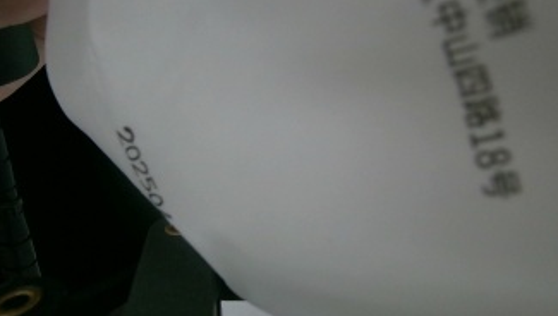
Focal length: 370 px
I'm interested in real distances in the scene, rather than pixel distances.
The straight-line distance between the spot at (327,139) and the spot at (454,225) is 22 mm.
The estimated depth of the spot at (328,36) from the camera is 51 mm.
As far as I can tell, the spot at (416,143) is 50 mm from the camera.
A string stretched from the spot at (416,143) to the spot at (328,36) would measure 19 mm.
From the lens, the spot at (327,139) is about 56 mm away.
